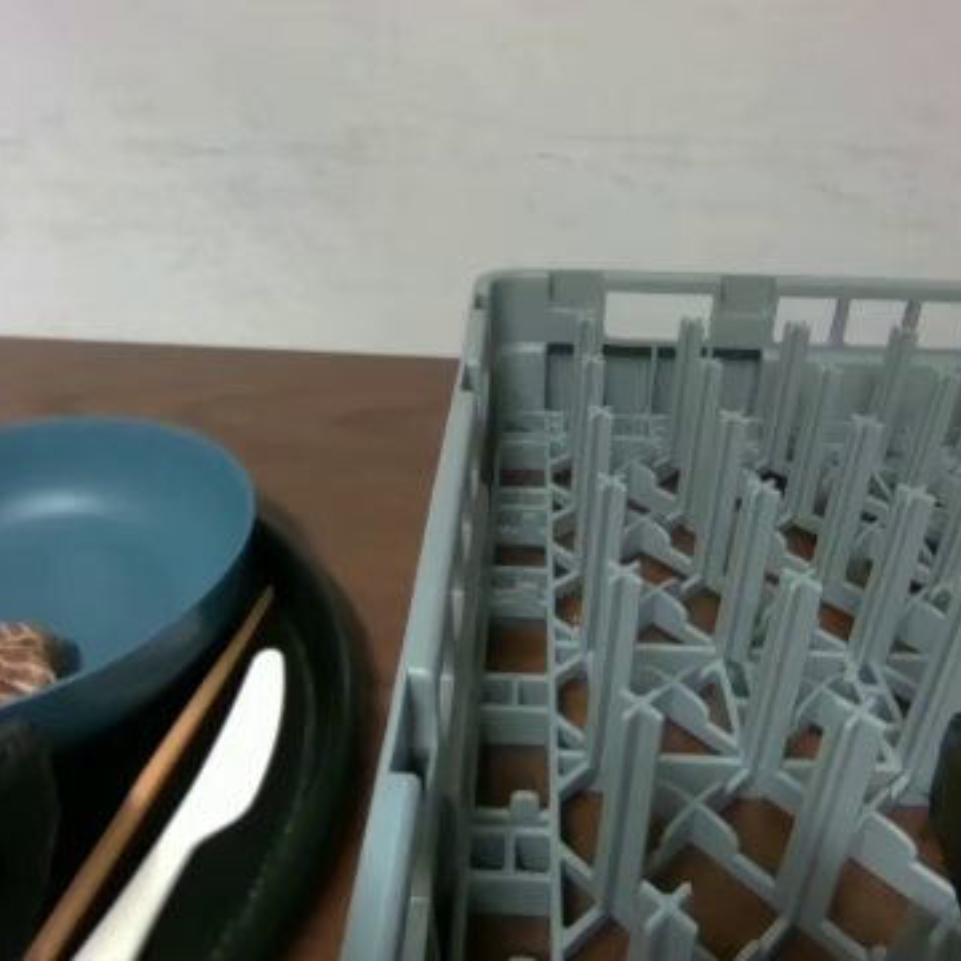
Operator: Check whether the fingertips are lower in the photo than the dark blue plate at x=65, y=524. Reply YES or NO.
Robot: YES.
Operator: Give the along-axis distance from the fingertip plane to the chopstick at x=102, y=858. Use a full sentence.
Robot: Along the gripper's pointing direction, the chopstick at x=102, y=858 lies ahead of the fingertips by 120 mm.
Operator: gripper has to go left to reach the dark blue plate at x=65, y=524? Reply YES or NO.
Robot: YES
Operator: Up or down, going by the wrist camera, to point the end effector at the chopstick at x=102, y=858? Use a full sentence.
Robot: In the wrist camera image, pointing straight at the chopstick at x=102, y=858 requires the gripper to move down.
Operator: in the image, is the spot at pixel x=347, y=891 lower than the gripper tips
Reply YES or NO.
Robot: YES.
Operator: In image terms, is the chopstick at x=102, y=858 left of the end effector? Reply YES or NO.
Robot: YES
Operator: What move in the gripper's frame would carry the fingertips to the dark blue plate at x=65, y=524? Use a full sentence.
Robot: Using the gripper's own axes, the move from the fingertips to the dark blue plate at x=65, y=524 is 206 mm left, 120 mm down and 290 mm forward.
